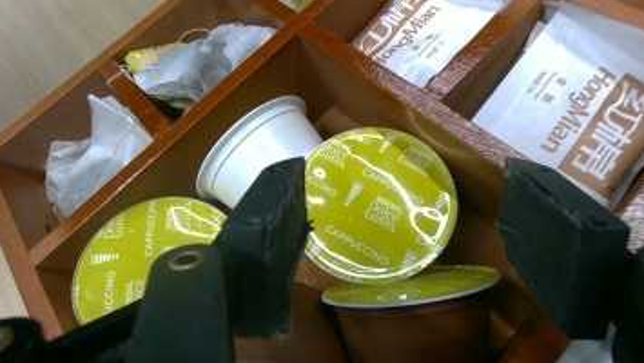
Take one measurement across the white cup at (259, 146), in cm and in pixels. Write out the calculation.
True size ≈ 4.7 cm
Edge pixels: (198, 190), (305, 115)
Size in pixels = √((305 − 198)² + (190 − 115)²) = 131 px
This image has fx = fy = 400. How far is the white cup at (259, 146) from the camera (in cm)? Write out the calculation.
Depth = focal length × true size ÷ size in pixels = 400 × 4.7 ÷ 131 = 14.4 cm
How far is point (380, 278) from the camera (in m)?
0.114
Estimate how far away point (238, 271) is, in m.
0.066
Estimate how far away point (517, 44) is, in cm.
13.7
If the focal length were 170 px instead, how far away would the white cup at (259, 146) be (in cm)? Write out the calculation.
Depth = focal length × true size ÷ size in pixels = 170 × 4.7 ÷ 131 = 6.1 cm
